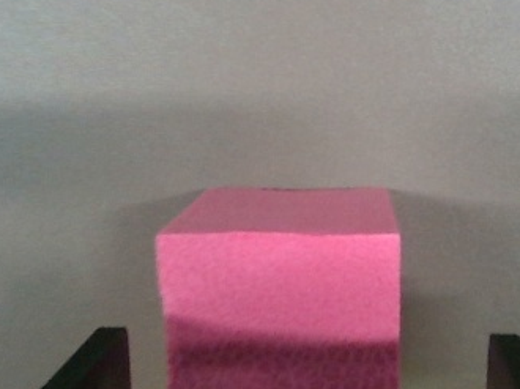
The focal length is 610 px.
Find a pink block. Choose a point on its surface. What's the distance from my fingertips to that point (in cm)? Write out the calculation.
Where the fingertips would meet: pixel (310, 365), depth ~ 16.4 cm
Pink block: pixel (278, 281), depth ~ 14.7 cm
Forward = object depth - fingertip depth = 14.7 - 16.4 = -1.7 cm
Right of the fingertips ~ -0.7 cm
Down from the fingertips ~ -2.7 cm
Distance = sqrt(forward**2 + right**2 + down**2) = sqrt((-1.7)**2 + (-0.7)**2 + (-2.7)**2) = 3.3 cm
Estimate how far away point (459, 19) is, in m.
0.198
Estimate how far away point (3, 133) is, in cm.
20.5
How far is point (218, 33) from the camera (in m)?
0.200
